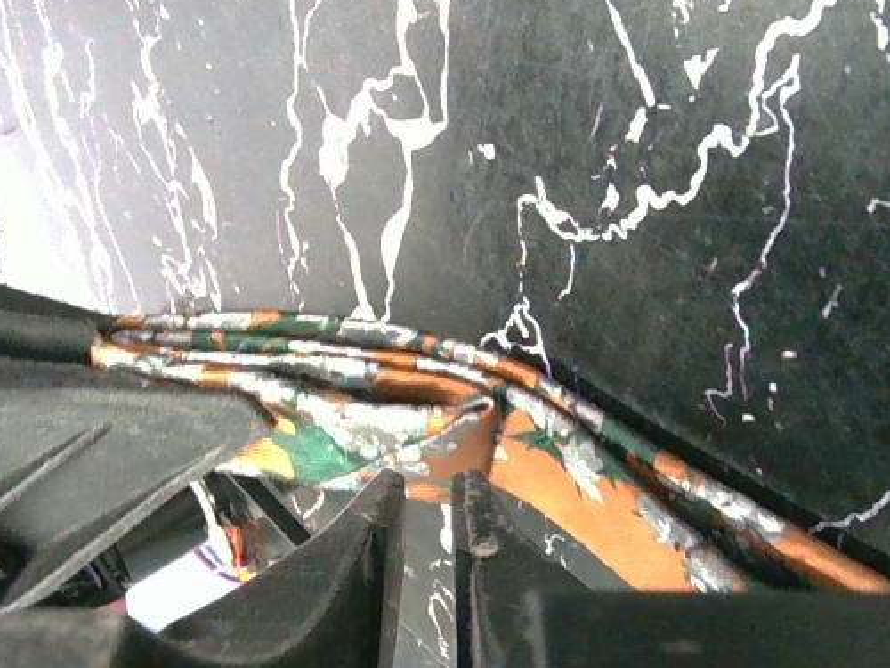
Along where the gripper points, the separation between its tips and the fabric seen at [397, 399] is 2.8 centimetres.
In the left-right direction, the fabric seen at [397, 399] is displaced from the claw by 0.7 centimetres to the left.
